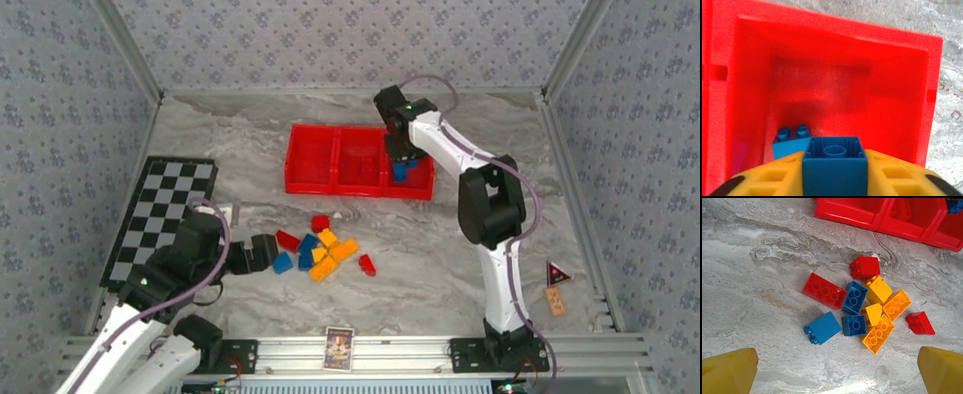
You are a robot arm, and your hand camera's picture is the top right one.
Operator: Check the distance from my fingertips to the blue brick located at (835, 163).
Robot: 0.015 metres
